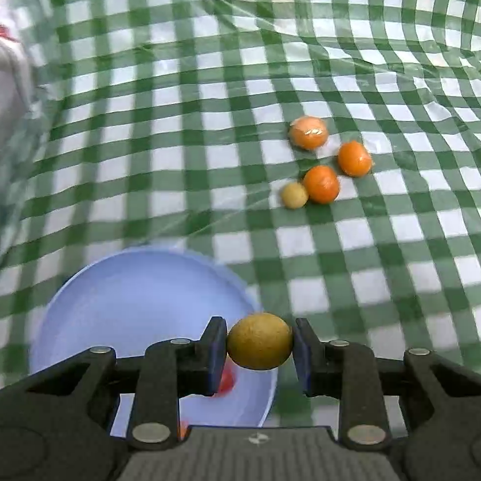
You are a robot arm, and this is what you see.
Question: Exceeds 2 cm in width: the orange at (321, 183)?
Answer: Yep

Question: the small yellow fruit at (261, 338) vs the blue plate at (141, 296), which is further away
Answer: The blue plate

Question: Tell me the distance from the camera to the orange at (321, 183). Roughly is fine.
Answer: ~35 cm

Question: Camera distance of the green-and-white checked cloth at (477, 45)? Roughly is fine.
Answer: ~51 cm

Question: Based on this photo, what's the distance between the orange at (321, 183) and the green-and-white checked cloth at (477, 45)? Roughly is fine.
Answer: ~47 cm

